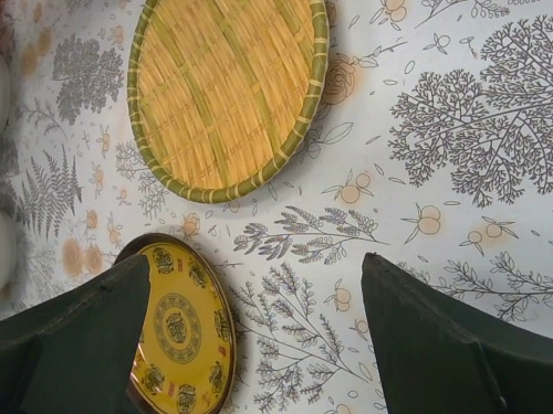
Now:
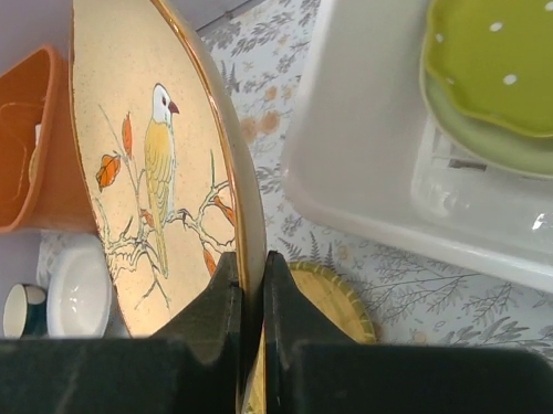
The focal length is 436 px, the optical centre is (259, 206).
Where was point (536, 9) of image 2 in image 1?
out of view
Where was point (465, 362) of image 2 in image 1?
on the gripper
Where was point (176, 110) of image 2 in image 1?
out of view
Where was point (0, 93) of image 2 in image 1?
out of view
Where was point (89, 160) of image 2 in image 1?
out of view
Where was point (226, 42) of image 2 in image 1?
out of view
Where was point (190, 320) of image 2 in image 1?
on the gripper
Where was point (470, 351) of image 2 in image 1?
on the gripper
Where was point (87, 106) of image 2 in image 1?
out of view
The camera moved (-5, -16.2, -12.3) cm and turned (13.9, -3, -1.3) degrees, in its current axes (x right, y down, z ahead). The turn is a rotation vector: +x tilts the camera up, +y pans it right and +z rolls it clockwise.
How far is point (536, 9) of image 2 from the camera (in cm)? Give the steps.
Match in image 1: out of view, so can't triangulate
Depth: about 28.9 cm
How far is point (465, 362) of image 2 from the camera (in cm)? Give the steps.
Match in image 1: it moves with the camera, so can't triangulate
Depth: about 3.3 cm
